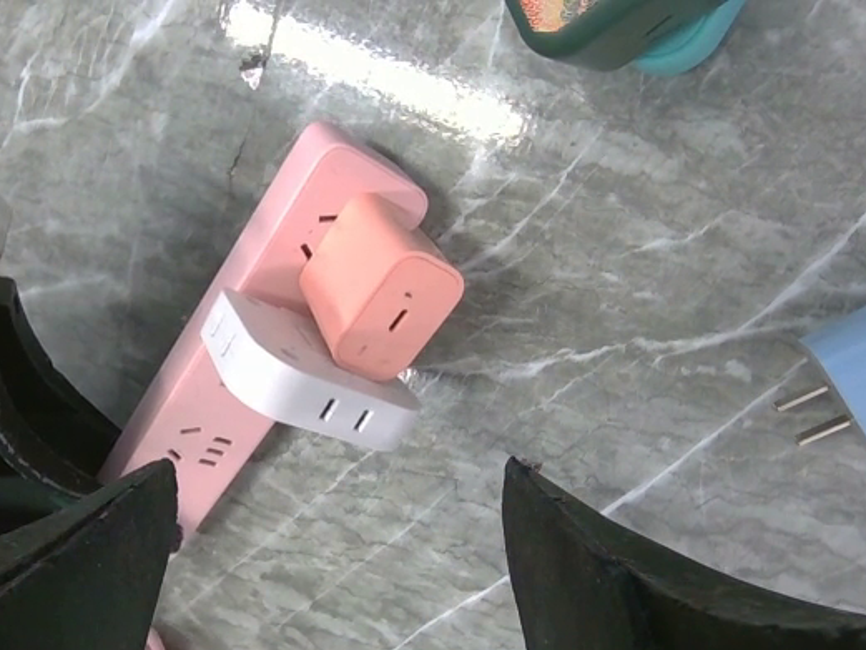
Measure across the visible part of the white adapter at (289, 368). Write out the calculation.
True size ~ 7.1 cm
Endpoints: (204, 326), (409, 428)
Size in pixels = sqrt((409 - 204)**2 + (428 - 326)**2) = 229 px
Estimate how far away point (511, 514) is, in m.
0.138
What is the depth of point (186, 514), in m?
0.277
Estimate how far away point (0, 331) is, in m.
0.235
